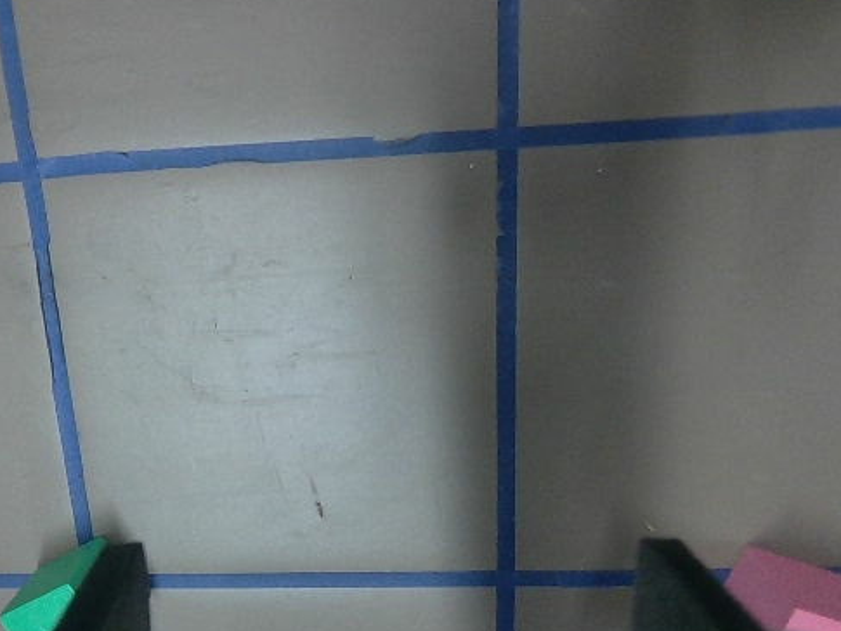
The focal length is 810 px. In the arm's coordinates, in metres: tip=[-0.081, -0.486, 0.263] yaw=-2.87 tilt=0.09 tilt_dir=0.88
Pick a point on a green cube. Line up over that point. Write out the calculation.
Green cube: pixel (33, 612)
Going straight down, the gripper lands at: (402, 303)
Offset right in the image ≈ -0.191 m
Offset up in the image ≈ -0.153 m
Image right, in the arm's axes = (cos(yaw), sin(yaw)) = (cos(-2.87), sin(-2.87)) = (-0.963, -0.268)
Image up, in the arm's axes = (-sin(yaw), cos(yaw)) = (0.268, -0.963)
Move = offset right × image right + offset up × image up = -0.191 × (-0.963, -0.268) + (-0.153) × (0.268, -0.963) = (0.143, 0.199) m
Target = tip + move = (-0.081, -0.486) + (0.143, 0.199) = (0.062, -0.287) m
Length of the move = √(0.143² + 0.199²) = 0.245 m
Lined up to begin with (within 0.02 m)? 0.245 ≥ 0.02, so no
